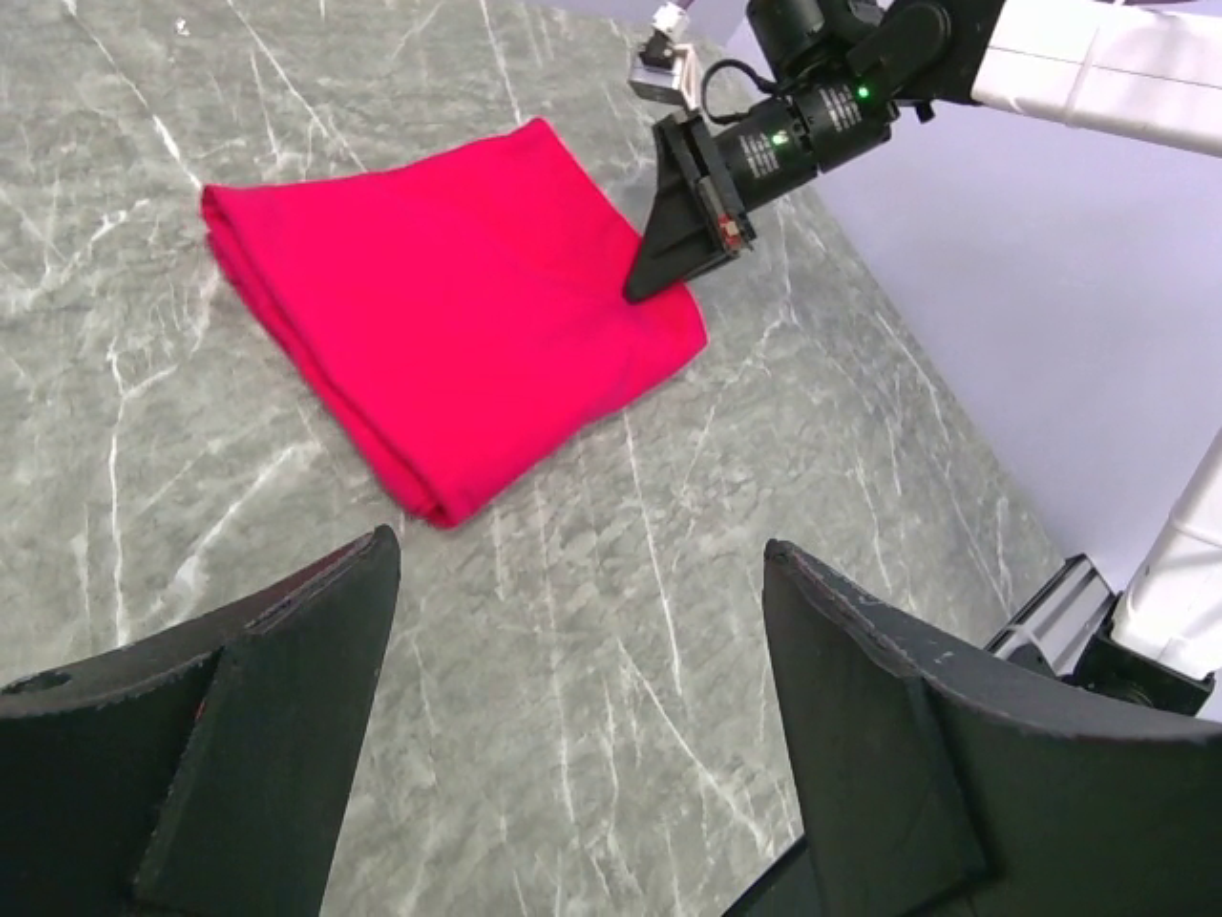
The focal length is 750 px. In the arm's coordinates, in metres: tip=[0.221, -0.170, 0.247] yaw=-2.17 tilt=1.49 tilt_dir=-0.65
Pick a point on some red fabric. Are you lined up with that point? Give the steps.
Red fabric: at (443, 297)
Going straight down, the gripper lands at: (317, 768)
Gap right in the picture ~ 0.011 m
Gap up in the picture ~ 0.274 m
Picture right, in the arm's axes = (cos(yaw), sin(yaw)) = (cos(-2.17), sin(-2.17)) = (-0.564, -0.826)
Picture up, in the arm's axes = (-sin(yaw), cos(yaw)) = (0.826, -0.564)
Move = gap right * picture right + gap up * picture up = 0.011 * (-0.564, -0.826) + 0.274 * (0.826, -0.564) = (0.220, -0.164) m
Goal = tip + move = (0.221, -0.170) + (0.220, -0.164) = (0.441, -0.334) m
Length of the move = sqrt(0.220**2 + (-0.164)**2) = 0.274 m
Lined up (within 0.02 m)? 0.274 >= 0.02, so no
